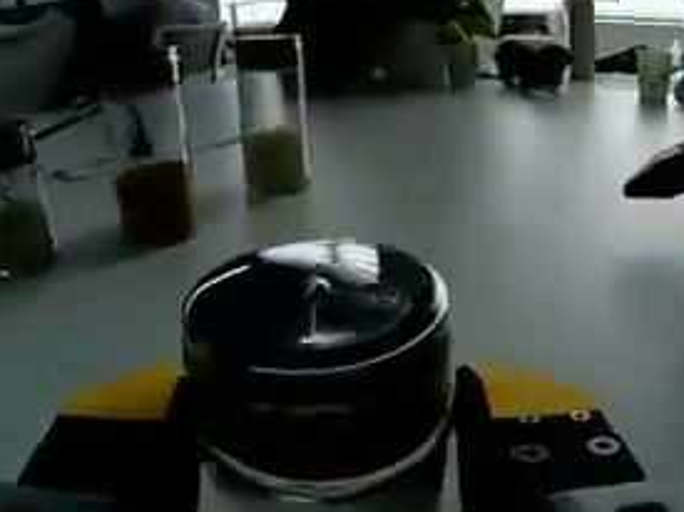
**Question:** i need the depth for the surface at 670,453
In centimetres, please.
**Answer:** 14 centimetres

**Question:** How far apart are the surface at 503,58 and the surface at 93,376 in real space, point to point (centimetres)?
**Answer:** 94 centimetres

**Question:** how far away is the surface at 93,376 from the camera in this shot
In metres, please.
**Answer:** 0.20 metres

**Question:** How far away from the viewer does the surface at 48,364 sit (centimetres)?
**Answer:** 20 centimetres

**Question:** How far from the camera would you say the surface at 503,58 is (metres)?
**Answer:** 0.93 metres

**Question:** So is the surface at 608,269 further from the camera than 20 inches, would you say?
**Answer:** No

